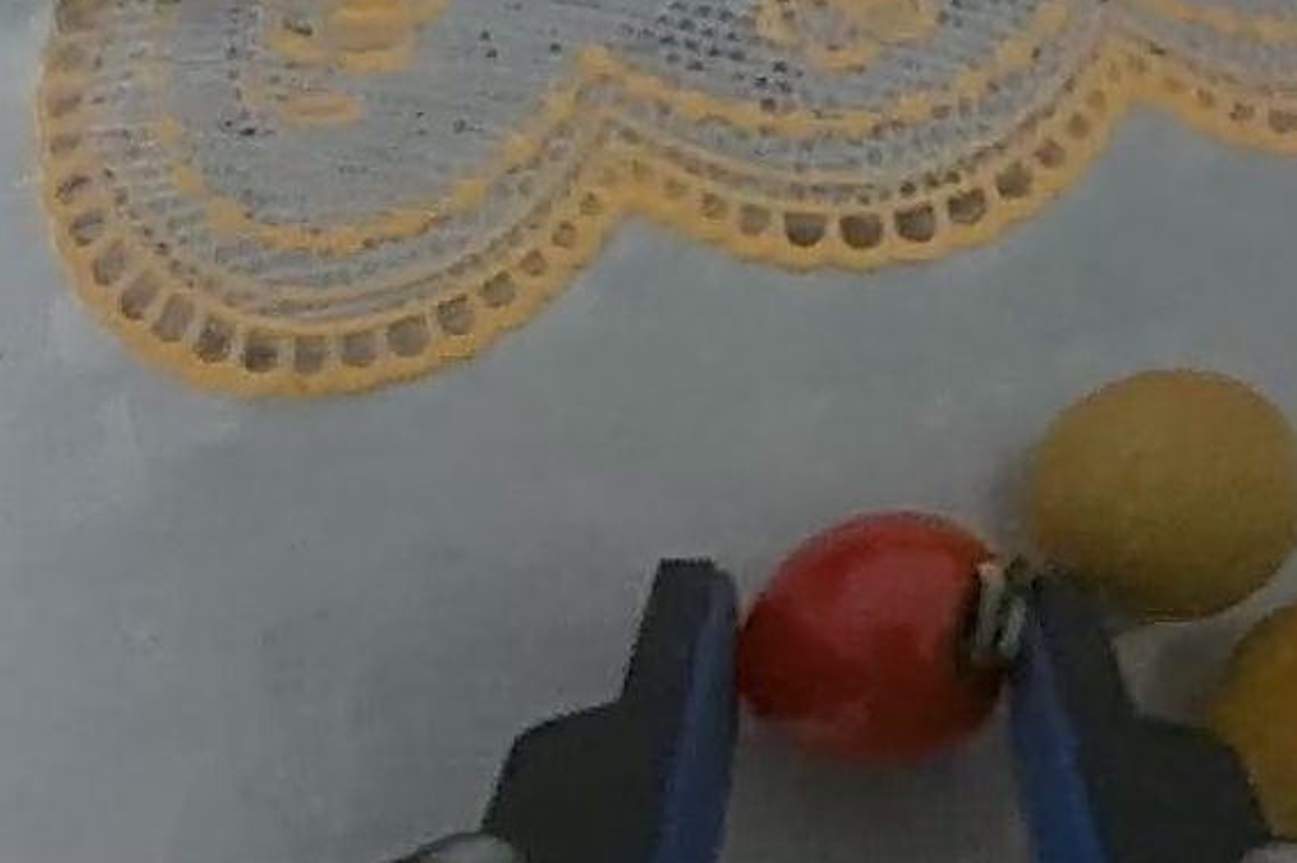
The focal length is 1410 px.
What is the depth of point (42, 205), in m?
0.137
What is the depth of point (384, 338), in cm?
13.9
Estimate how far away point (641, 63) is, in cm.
15.2
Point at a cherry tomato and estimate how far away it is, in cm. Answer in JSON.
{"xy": [859, 664], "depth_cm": 11.4}
